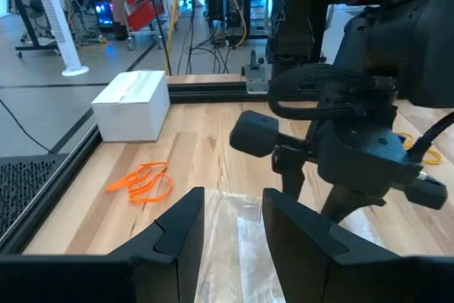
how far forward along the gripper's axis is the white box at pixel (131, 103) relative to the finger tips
Around 364 mm
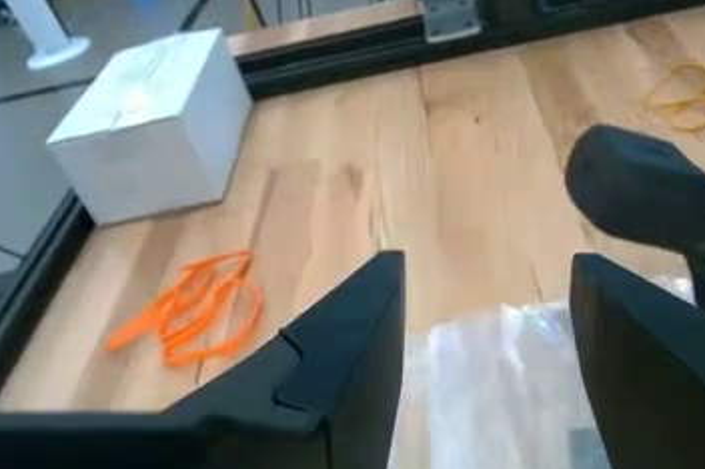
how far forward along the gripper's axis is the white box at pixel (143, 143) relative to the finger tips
Around 341 mm
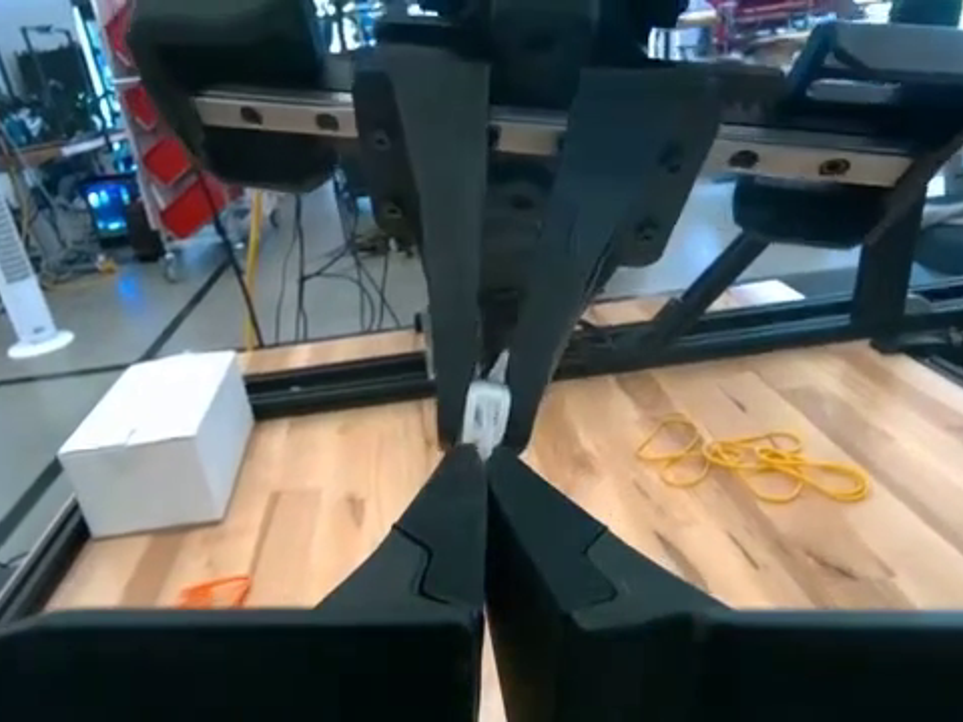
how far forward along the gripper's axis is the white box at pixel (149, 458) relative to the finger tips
Around 323 mm
